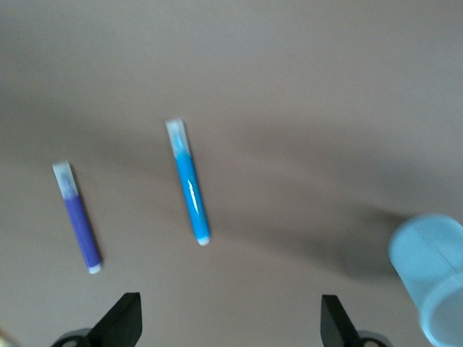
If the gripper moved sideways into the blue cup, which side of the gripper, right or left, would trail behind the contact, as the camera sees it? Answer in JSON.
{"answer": "left"}
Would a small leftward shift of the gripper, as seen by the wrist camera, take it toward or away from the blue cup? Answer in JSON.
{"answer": "away from"}
